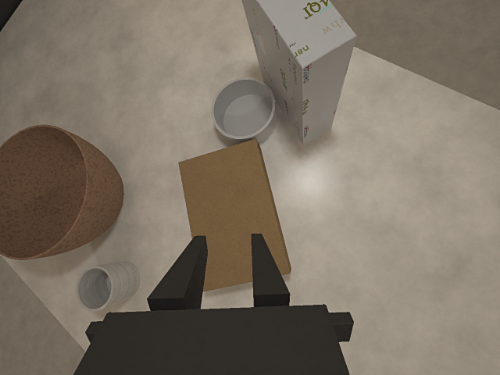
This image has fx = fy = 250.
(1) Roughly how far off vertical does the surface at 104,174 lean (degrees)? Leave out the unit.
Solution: 7
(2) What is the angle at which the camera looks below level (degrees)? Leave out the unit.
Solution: 75
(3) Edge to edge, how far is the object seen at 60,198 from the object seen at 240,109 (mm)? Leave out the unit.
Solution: 192
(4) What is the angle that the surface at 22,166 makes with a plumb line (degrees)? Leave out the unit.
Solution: 9
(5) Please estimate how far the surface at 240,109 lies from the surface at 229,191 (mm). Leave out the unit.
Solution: 160
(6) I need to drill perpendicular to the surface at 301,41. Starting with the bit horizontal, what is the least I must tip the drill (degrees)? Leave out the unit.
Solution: 90
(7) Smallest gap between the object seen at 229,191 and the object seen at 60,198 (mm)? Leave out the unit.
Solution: 116
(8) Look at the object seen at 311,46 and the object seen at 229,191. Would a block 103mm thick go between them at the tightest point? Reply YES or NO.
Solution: NO
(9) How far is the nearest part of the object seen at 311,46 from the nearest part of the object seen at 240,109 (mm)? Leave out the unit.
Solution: 5
